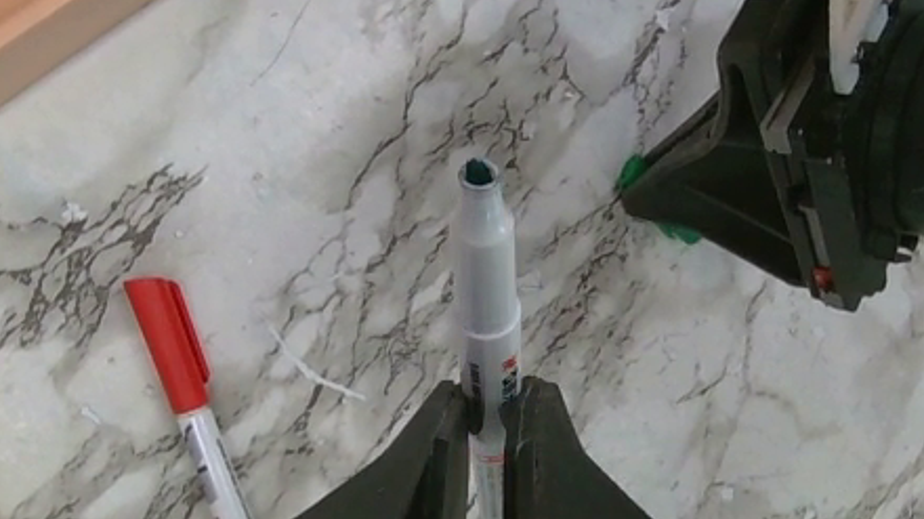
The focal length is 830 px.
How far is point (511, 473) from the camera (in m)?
0.102
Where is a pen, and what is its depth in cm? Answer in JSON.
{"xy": [486, 225], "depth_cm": 10.1}
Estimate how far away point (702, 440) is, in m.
0.332
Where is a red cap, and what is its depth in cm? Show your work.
Position in the image: (154, 297)
Edge pixels: (148, 277), (199, 408)
Apparent span = sqrt((199 - 148)^2 + (408 - 277)^2) = 141 px
Real span: about 4.1 cm
Depth = focal length * real span / apparent span = 830 * 4.1 / 141 = 24.1 cm
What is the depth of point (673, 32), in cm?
33.2
